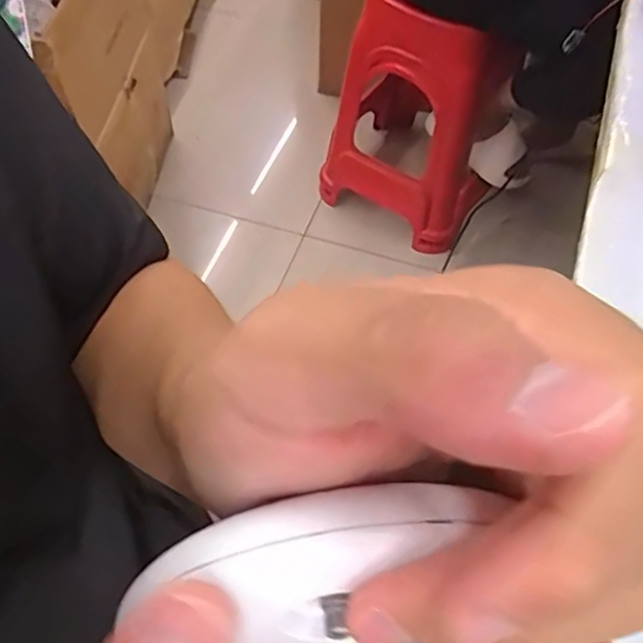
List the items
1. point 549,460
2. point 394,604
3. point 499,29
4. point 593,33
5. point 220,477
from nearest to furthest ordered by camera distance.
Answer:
point 549,460 → point 394,604 → point 220,477 → point 593,33 → point 499,29

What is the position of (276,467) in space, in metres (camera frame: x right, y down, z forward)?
(-0.008, 0.026, 0.105)

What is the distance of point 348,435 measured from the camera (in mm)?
101

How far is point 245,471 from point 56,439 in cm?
16.5

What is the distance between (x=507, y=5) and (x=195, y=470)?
1195 mm

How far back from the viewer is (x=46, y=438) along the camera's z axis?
0.779ft

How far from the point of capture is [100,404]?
0.27 meters

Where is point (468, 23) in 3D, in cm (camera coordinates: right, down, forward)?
(26.6, -53.2, 118.3)

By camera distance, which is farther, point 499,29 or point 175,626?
point 499,29

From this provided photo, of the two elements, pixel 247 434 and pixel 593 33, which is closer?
pixel 247 434

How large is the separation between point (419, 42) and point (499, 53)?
160mm

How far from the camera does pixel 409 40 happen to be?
49.37 inches

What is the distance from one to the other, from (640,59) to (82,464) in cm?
69.4

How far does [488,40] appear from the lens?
117.4 cm

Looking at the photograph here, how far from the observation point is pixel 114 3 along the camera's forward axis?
1455 mm

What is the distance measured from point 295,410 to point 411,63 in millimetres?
1289

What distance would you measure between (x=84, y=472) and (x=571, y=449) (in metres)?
0.24

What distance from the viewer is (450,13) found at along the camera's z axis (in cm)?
118.9

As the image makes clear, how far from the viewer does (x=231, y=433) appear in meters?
0.10

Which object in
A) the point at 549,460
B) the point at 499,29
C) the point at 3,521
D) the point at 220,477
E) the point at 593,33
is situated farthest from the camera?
the point at 499,29

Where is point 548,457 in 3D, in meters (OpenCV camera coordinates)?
(0.027, 0.017, 0.072)

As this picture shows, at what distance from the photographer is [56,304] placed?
23.6cm
